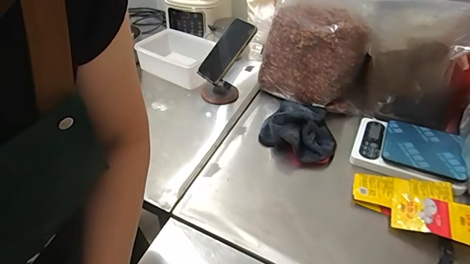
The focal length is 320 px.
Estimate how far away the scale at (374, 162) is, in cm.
58.4
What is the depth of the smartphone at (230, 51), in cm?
74.0
